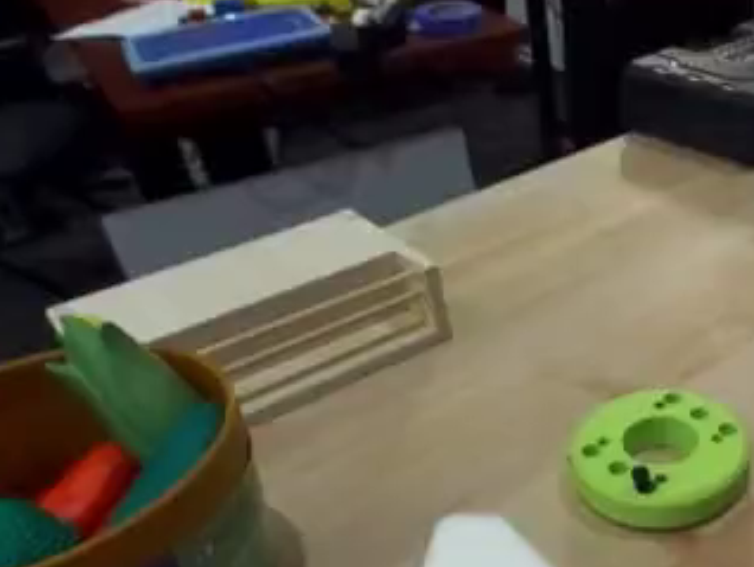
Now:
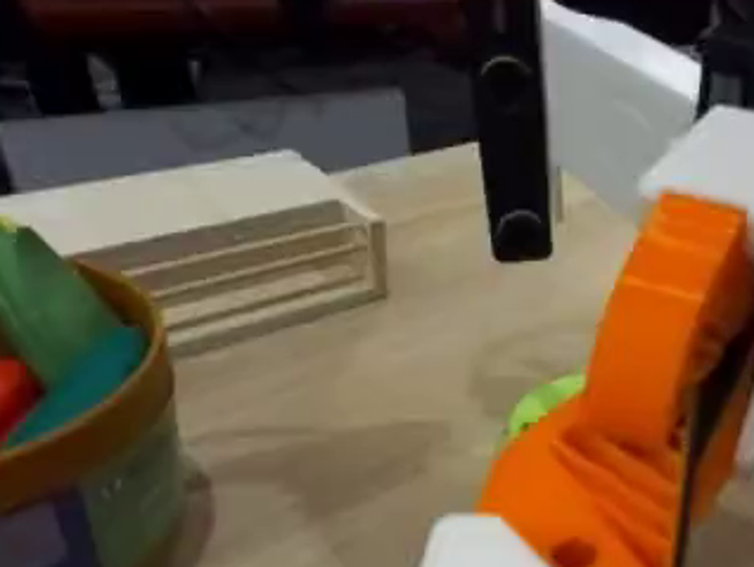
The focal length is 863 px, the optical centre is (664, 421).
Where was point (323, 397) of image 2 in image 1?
[397, 442]
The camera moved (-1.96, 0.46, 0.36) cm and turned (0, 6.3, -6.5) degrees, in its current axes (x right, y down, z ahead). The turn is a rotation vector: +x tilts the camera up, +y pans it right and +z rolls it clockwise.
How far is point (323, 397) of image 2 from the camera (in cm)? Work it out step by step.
Match in image 1: (397, 442)
Lens distortion: small
Without the rotation = (397, 442) rotated by (0, -6.3, 6.5) degrees = (288, 406)
Parallax in x = 288 − 323 = -35 px
Pixels from centre = 288 − 664 = -376 px
Depth = (focal length × move right − pixels from centre × move ahead) / parallax = (863 × (-1.96) − (-376) × 0.36) / (-35) = (-1691.48 − (-135.36)) / (-35) = -1556.12 / (-35) = 44.5 cm
